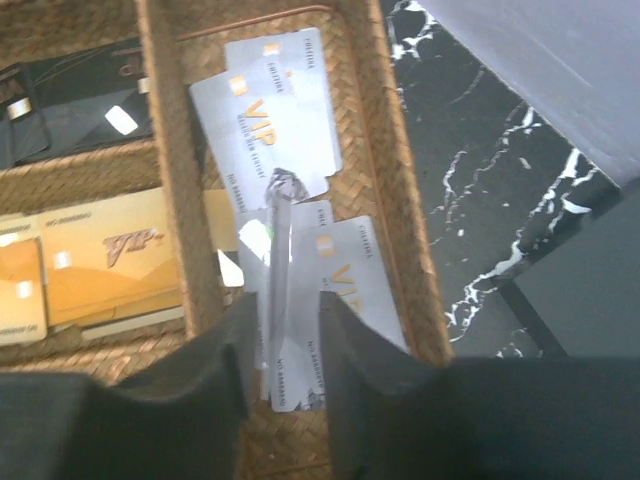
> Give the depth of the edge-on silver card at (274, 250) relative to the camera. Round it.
23 centimeters.
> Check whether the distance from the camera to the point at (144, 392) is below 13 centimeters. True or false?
True.
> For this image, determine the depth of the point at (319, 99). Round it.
24 centimeters.
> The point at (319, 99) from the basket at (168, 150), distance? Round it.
10 centimeters.
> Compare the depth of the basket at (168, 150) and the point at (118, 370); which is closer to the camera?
The basket at (168, 150).
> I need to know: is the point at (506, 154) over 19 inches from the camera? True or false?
False.
